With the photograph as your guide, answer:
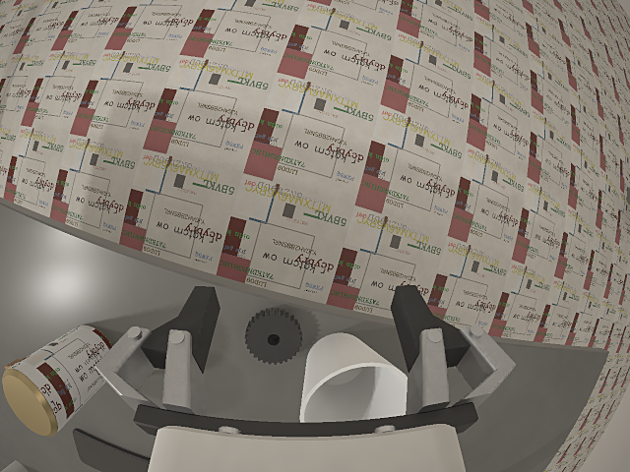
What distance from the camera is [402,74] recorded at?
3.230ft

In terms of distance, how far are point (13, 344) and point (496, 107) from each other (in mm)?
1669

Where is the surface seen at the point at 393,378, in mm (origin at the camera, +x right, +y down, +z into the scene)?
(65, 116, 210)

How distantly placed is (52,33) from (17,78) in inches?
11.72

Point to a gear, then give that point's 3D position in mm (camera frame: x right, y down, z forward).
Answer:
(274,345), at (-36, 98, 242)

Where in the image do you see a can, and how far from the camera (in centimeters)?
(56, 380), 14.0 centimeters

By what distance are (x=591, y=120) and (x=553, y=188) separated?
779mm

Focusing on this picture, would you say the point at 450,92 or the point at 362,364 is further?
the point at 450,92

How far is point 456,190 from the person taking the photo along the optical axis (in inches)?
41.01

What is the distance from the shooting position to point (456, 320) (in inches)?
42.58

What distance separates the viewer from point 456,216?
1.048 metres

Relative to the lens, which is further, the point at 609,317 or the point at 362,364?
the point at 609,317

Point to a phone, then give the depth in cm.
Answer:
[107, 454], 23.2 cm

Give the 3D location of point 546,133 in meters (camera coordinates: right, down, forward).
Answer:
(1.222, -0.532, 1.103)

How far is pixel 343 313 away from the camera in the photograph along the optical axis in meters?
0.273

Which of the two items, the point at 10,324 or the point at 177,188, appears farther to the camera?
the point at 177,188

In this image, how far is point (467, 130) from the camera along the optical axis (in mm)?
1035

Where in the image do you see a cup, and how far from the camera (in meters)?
(350, 385), 0.259 meters

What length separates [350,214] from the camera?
39.08 inches

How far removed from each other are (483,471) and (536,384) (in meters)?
0.182

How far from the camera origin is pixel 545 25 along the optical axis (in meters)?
1.089
